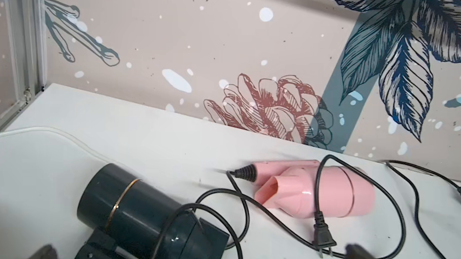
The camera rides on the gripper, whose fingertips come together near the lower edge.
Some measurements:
The side of the gripper that the pink blow dryer is on is the right.
To center on the small black plug near (324,242), the arm must translate right.
The pink blow dryer lies ahead of the gripper tips, along the gripper axis, by 226mm.
The approach depth from the fingertips to the small black plug near (324,242) is about 185mm.
